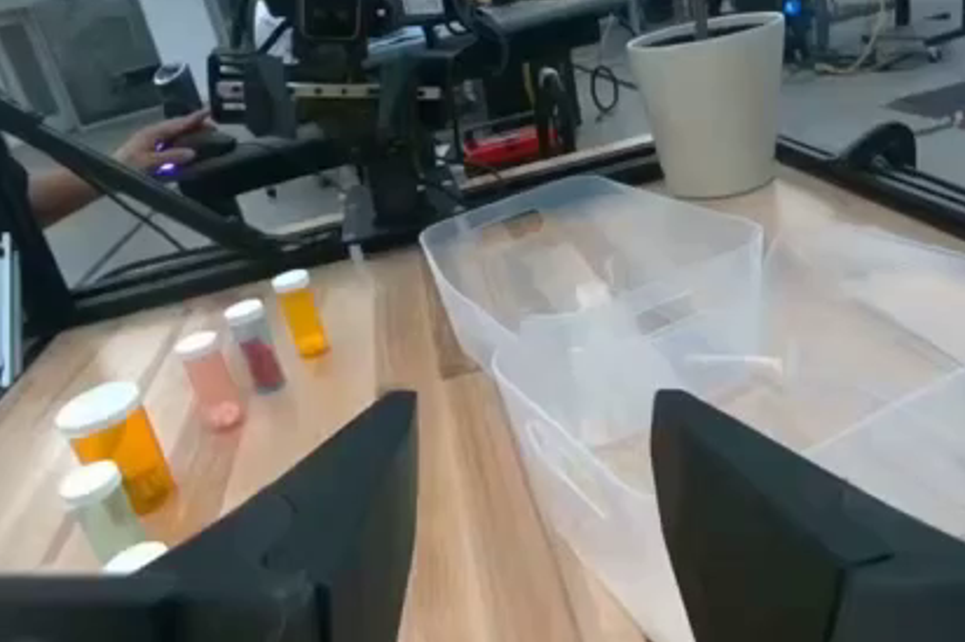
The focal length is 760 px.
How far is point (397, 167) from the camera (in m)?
0.74
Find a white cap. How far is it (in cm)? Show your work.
Pixel: (99, 408)
Endpoints: (56, 424), (139, 393)
Apparent span = √((139 − 56)² + (424 − 393)²) = 89 px
True span ≈ 4.5 cm
Depth = focal length × true span / apparent span = 760 × 4.5 / 89 = 38.4 cm
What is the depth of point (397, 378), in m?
0.51
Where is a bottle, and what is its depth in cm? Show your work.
Pixel: (291, 282)
Endpoints: (288, 273), (311, 354)
Apparent span = √((311 − 288)² + (354 − 273)²) = 84 px
True span ≈ 6.4 cm
Depth = focal length × true span / apparent span = 760 × 6.4 / 84 = 57.9 cm
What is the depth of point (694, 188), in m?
0.69
